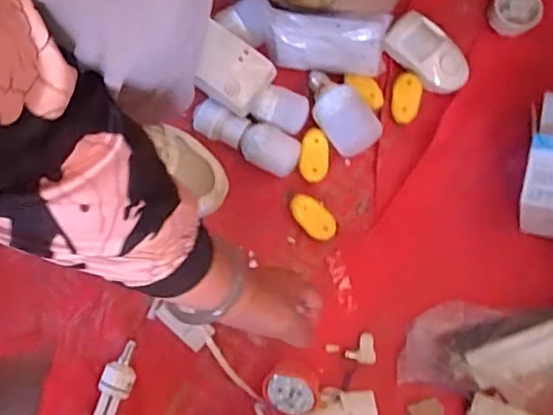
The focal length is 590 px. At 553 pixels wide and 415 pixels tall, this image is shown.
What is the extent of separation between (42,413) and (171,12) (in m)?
0.47

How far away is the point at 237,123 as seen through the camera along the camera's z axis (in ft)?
2.19

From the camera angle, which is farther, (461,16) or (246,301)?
(461,16)

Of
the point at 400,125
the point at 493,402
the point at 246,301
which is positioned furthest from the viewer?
the point at 400,125

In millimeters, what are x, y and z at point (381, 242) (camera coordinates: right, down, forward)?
(120, 39, 699)

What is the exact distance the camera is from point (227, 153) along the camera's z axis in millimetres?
682

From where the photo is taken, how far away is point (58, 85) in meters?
0.27

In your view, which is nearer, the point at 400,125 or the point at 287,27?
the point at 287,27

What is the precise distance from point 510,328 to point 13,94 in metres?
0.59

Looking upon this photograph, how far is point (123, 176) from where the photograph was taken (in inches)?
13.17

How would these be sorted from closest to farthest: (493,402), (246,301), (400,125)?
(246,301), (493,402), (400,125)

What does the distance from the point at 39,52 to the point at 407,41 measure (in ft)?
1.76

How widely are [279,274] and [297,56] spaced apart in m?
0.28

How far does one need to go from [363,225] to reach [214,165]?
7.44 inches

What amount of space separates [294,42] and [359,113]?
10.8cm

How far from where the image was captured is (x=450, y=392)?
26.34 inches

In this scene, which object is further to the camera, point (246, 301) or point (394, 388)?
point (394, 388)

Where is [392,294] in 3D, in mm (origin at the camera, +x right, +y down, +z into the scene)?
(130, 98, 687)

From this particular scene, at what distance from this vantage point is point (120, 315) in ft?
2.14

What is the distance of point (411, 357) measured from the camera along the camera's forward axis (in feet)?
2.21

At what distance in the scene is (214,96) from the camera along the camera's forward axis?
0.66 metres

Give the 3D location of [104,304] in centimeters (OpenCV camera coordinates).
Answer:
(-19.3, 10.8, 65.3)

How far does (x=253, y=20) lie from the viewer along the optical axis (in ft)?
2.19
